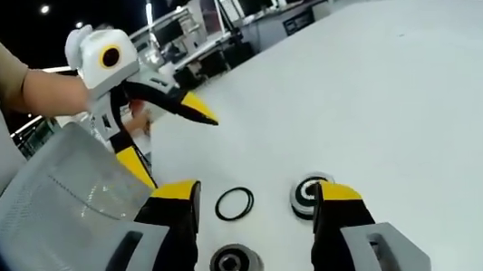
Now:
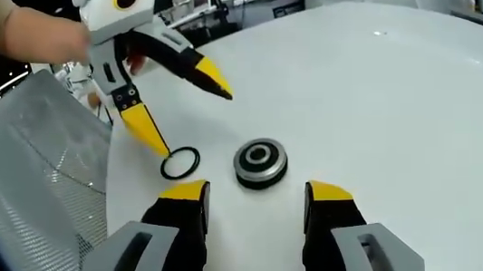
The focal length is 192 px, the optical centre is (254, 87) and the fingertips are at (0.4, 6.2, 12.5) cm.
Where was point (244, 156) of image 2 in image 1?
[299, 191]
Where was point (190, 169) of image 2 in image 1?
[245, 210]
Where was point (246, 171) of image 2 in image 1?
[301, 206]
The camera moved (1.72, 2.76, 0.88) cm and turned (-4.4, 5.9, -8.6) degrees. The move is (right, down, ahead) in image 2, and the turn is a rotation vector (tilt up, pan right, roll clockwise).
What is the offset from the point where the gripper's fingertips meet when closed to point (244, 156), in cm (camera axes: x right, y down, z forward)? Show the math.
Same point in image 1: (299, 191)
Lens distortion: too large to triangulate
Depth ~ 14.4 cm
Right of the camera ~ -0.8 cm
Down from the camera ~ 5.4 cm
Offset = (right, down, depth) - fingertips = (-0.8, 5.4, 14.4) - (0.4, 6.2, 12.5) = (-1.2, -0.8, 1.9) cm
Would the fingertips close on that exact spot? no
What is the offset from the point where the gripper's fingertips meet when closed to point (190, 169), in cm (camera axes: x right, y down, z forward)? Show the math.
Same point in image 1: (245, 210)
Lens distortion: too large to triangulate
Depth ~ 16.4 cm
Right of the camera ~ -6.0 cm
Down from the camera ~ 7.7 cm
Offset = (right, down, depth) - fingertips = (-6.0, 7.7, 16.4) - (0.4, 6.2, 12.5) = (-6.4, 1.5, 3.9) cm
Would the fingertips close on that exact spot? no
